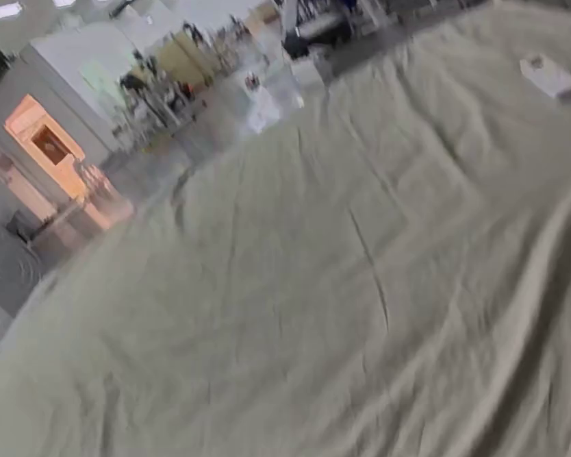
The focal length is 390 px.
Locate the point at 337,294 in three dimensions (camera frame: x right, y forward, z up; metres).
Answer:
(0.059, 0.427, -0.070)

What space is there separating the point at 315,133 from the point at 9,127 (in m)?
7.989

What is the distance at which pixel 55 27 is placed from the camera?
6178mm

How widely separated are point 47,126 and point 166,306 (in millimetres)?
7664

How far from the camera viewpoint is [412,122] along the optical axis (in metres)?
0.645

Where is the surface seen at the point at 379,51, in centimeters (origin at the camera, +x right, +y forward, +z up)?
(82.5, 300.6, 144.0)

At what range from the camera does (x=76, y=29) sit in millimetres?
6294

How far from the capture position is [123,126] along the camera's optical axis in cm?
659.0

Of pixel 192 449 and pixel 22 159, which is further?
pixel 22 159

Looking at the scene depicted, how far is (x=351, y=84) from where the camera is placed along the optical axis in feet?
3.186

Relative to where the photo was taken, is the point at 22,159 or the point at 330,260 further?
the point at 22,159

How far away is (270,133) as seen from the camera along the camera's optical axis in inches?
39.68

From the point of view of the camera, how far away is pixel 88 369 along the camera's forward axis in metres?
0.569

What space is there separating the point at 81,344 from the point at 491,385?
709 millimetres

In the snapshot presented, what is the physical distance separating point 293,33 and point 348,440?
13.572 feet

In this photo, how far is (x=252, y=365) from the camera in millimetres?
402

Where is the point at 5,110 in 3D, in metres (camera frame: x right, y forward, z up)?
(-5.284, 6.225, 2.701)

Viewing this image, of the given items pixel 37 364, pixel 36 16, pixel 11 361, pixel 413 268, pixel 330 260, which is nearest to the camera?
pixel 413 268

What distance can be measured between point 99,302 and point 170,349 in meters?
0.377

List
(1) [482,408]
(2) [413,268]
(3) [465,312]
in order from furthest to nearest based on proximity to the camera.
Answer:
(2) [413,268] → (3) [465,312] → (1) [482,408]

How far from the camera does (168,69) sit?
6776mm

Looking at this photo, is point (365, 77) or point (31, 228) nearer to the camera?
point (365, 77)

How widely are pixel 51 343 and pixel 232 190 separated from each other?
559 millimetres
